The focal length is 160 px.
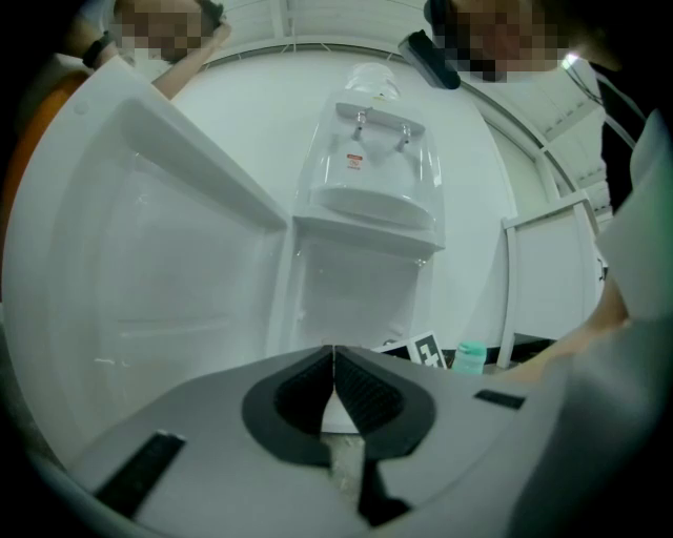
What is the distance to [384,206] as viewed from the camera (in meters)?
0.241

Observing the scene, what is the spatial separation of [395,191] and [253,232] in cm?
28.4

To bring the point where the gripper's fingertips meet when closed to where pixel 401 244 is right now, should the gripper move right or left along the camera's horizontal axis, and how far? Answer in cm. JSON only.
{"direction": "right", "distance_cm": 11.4}

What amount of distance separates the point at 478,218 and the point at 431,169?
61.5 cm

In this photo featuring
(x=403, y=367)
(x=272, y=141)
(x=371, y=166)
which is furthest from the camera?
(x=272, y=141)

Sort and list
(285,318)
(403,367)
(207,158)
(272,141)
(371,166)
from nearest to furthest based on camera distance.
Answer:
(403,367) → (207,158) → (285,318) → (371,166) → (272,141)

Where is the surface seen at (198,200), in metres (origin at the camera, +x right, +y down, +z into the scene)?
(-0.138, -0.068, 0.123)

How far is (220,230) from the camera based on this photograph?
0.519 feet

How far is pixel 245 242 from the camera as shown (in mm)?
200

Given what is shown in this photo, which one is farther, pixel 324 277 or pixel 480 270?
pixel 480 270

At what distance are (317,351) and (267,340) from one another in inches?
6.84

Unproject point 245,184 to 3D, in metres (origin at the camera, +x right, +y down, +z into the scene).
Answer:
(-0.096, -0.089, 0.145)

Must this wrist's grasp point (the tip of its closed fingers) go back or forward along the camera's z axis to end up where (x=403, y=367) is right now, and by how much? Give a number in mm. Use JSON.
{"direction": "back", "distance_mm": 39}

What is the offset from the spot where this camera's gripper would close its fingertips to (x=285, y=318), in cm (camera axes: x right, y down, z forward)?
(-9.7, 3.9, 16.0)

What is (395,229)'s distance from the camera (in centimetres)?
25.7

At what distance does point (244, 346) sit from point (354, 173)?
378 millimetres

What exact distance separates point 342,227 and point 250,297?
185mm

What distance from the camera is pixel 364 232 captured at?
0.269 metres

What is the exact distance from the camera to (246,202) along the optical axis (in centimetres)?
16.7

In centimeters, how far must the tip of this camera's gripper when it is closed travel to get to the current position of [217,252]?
16.8

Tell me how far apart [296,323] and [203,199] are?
0.242 m

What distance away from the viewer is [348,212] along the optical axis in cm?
25.3

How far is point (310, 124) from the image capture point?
551 millimetres

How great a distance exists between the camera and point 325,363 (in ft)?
0.306

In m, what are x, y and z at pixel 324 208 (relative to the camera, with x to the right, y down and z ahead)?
(-0.018, -0.097, 0.251)

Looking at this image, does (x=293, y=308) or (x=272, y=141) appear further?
(x=272, y=141)

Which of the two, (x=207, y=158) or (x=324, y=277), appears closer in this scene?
(x=207, y=158)
